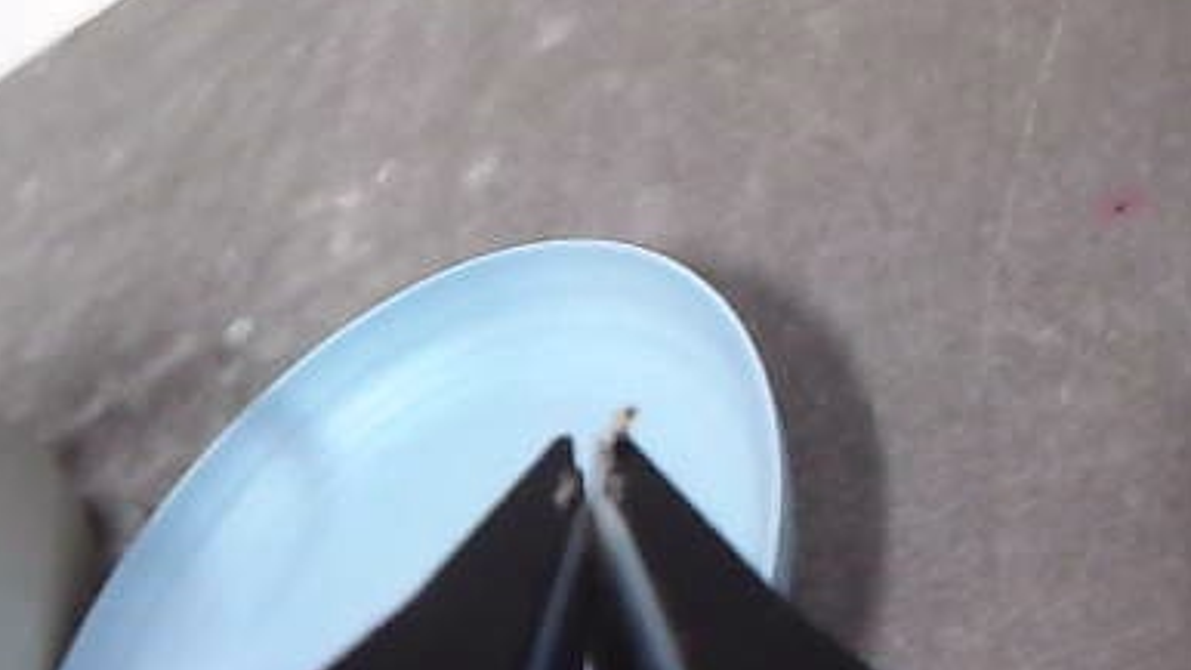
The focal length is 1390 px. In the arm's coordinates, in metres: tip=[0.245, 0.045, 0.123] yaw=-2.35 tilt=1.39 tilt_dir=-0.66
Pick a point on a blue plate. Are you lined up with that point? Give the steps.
Blue plate: at (384, 514)
Going straight down, the gripper lands: below the image
Error right in the image ≈ -0.131 m
Error up in the image ≈ 0.148 m
Image right, in the arm's axes = (cos(yaw), sin(yaw)) = (cos(-2.35), sin(-2.35)) = (-0.703, -0.711)
Image up, in the arm's axes = (-sin(yaw), cos(yaw)) = (0.711, -0.703)
Move = error right * image right + error up * image up = -0.131 * (-0.703, -0.711) + 0.148 * (0.711, -0.703) = (0.197, -0.011) m
New position = tip + move = (0.245, 0.045) + (0.197, -0.011) = (0.442, 0.034) m
Distance to move = sqrt(0.197^2 + (-0.011)^2) = 0.197 m
Lined up (within 0.02 m)? 0.197 >= 0.02, so no
